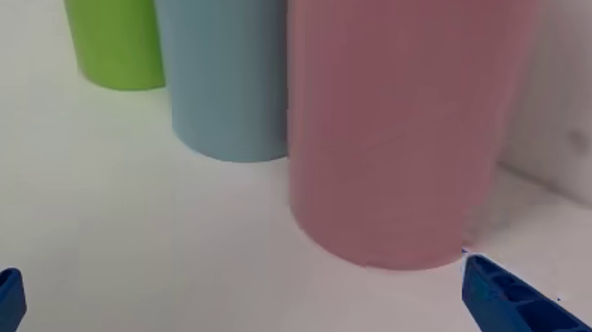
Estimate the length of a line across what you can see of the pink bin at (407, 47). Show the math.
True size ~ 14.0 cm
Edges: (289, 80), (518, 80)
Size in the image = 518 - 289 = 229 px
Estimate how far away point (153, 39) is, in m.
0.593
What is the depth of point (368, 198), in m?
0.381
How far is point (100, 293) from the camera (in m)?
0.397
